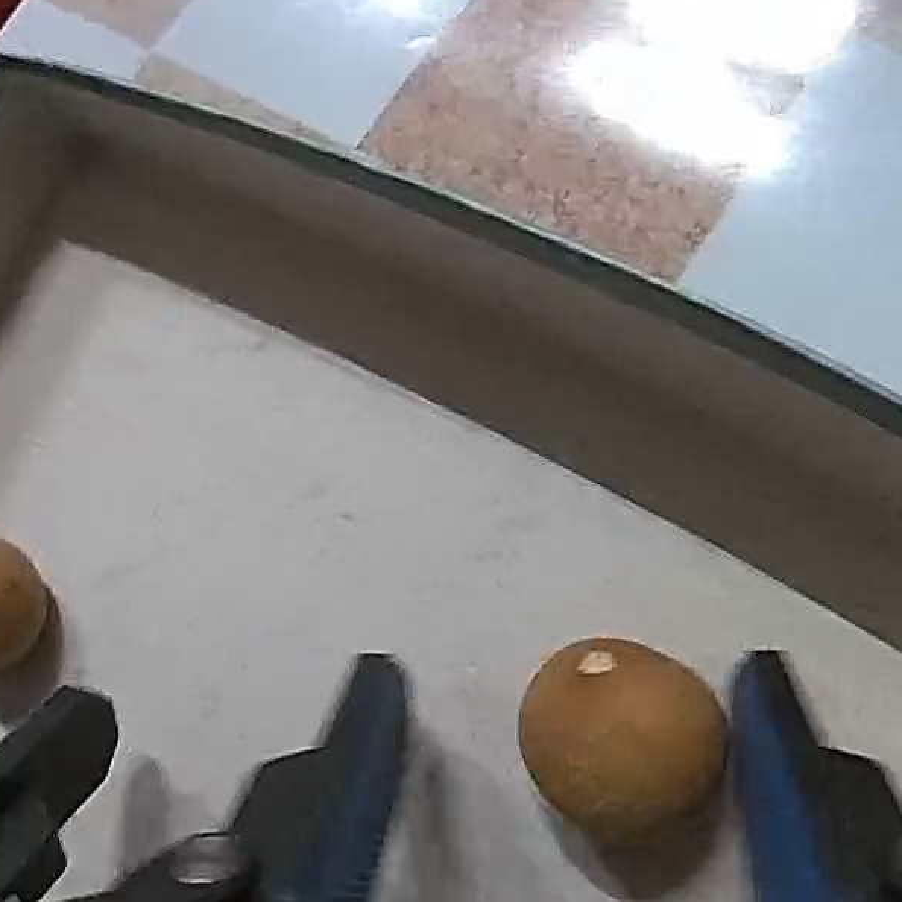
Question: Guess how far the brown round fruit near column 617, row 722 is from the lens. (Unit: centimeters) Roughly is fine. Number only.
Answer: 11

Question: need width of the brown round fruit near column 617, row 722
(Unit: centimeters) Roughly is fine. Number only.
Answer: 3

